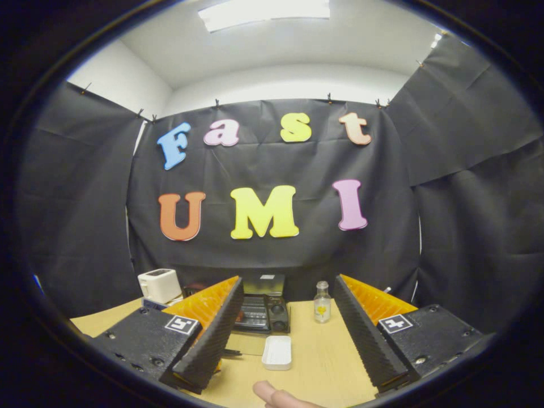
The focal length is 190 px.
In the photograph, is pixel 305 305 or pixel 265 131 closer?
pixel 305 305

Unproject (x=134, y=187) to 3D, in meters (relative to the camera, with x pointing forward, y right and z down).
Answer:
(1.011, -0.982, -0.138)

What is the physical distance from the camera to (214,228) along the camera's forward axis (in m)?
0.954

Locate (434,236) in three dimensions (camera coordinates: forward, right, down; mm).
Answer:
(637, 826, 184)

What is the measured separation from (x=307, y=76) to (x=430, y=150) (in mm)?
1673

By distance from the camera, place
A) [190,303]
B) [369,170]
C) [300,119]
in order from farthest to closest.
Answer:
1. [300,119]
2. [369,170]
3. [190,303]

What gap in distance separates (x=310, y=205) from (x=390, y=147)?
67.8cm

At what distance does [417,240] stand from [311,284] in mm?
664

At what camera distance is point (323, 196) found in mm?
938

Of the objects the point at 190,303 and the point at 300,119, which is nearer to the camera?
the point at 190,303

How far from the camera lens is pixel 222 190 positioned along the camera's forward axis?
1002 millimetres

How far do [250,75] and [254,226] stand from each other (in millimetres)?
2022

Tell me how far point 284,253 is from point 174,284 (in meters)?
0.643

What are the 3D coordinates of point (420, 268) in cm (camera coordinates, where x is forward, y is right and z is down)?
(70.4, 83.1, 41.4)

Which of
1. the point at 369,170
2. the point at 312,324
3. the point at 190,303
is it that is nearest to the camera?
the point at 190,303

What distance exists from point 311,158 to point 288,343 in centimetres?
99.0

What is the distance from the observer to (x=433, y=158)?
630mm

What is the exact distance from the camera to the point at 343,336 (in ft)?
1.281

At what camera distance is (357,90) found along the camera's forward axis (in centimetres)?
142.5

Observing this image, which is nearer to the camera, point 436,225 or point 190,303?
point 190,303

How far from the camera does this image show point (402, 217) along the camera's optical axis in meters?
0.814

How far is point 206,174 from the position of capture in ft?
3.311

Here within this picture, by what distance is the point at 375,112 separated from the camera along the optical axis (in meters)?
0.987
